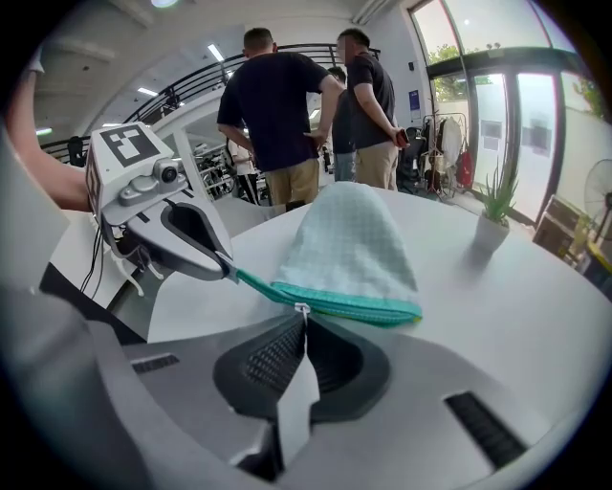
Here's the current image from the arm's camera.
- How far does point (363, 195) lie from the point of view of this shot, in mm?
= 166
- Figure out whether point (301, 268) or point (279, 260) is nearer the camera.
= point (301, 268)
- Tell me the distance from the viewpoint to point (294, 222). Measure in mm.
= 306
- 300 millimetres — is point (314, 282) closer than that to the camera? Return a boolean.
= True
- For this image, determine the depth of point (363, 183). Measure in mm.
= 844
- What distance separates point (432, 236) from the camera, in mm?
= 185
